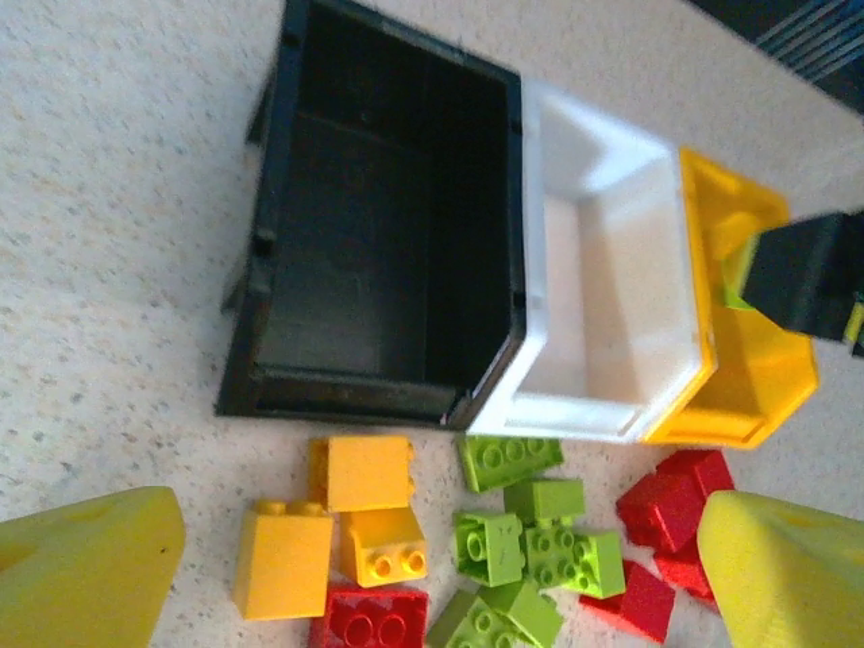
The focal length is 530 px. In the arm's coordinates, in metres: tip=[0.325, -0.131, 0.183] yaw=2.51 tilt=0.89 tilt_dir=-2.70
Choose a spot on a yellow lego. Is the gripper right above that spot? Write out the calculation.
Yellow lego: pixel (284, 560)
Where the gripper would land: (247, 489)
Gap right in the picture: about 0.010 m
Gap up in the picture: about -0.026 m
Picture right, in the arm's axes = (cos(yaw), sin(yaw)) = (cos(2.51), sin(2.51)) = (-0.807, 0.590)
Picture up, in the arm's axes = (-sin(yaw), cos(yaw)) = (-0.590, -0.807)
Move = gap right * picture right + gap up * picture up = 0.010 * (-0.807, 0.590) + (-0.026) * (-0.590, -0.807) = (0.007, 0.027) m
Target = tip + move = (0.325, -0.131) + (0.007, 0.027) = (0.332, -0.104) m
Length of the move = sqrt(0.007^2 + 0.027^2) = 0.028 m
Lined up (within 0.02 m)? 0.028 >= 0.02, so no
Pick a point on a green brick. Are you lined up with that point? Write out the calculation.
Green brick: pixel (496, 462)
Where the gripper would land: (247, 489)
Gap right in the picture: about 0.129 m
Gap up in the picture: about 0.014 m
Picture right, in the arm's axes = (cos(yaw), sin(yaw)) = (cos(2.51), sin(2.51)) = (-0.807, 0.590)
Picture up, in the arm's axes = (-sin(yaw), cos(yaw)) = (-0.590, -0.807)
Move = gap right * picture right + gap up * picture up = 0.129 * (-0.807, 0.590) + 0.014 * (-0.590, -0.807) = (-0.112, 0.065) m
Target = tip + move = (0.325, -0.131) + (-0.112, 0.065) = (0.213, -0.066) m
Length of the move = sqrt((-0.112)^2 + 0.065^2) = 0.129 m
Lined up (within 0.02 m)? 0.129 >= 0.02, so no
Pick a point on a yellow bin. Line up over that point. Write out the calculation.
Yellow bin: pixel (763, 378)
Where the gripper would land: (247, 489)
Gap right in the picture: about 0.325 m
Gap up in the picture: about 0.071 m
Picture right, in the arm's axes = (cos(yaw), sin(yaw)) = (cos(2.51), sin(2.51)) = (-0.807, 0.590)
Picture up, in the arm's axes = (-sin(yaw), cos(yaw)) = (-0.590, -0.807)
Move = gap right * picture right + gap up * picture up = 0.325 * (-0.807, 0.590) + 0.071 * (-0.590, -0.807) = (-0.304, 0.134) m
Target = tip + move = (0.325, -0.131) + (-0.304, 0.134) = (0.021, 0.003) m
Length of the move = sqrt((-0.304)^2 + 0.134^2) = 0.332 m
Lined up already (within 0.02 m)? 0.332 >= 0.02, so no
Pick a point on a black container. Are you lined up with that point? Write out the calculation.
Black container: pixel (375, 286)
Where the gripper would land: (247, 489)
Gap right in the picture: about 0.056 m
Gap up in the picture: about 0.106 m
Picture right, in the arm's axes = (cos(yaw), sin(yaw)) = (cos(2.51), sin(2.51)) = (-0.807, 0.590)
Picture up, in the arm's axes = (-sin(yaw), cos(yaw)) = (-0.590, -0.807)
Move = gap right * picture right + gap up * picture up = 0.056 * (-0.807, 0.590) + 0.106 * (-0.590, -0.807) = (-0.108, -0.053) m
Target = tip + move = (0.325, -0.131) + (-0.108, -0.053) = (0.217, -0.184) m
Length of the move = sqrt((-0.108)^2 + (-0.053)^2) = 0.120 m
Lined up (within 0.02 m)? 0.120 >= 0.02, so no
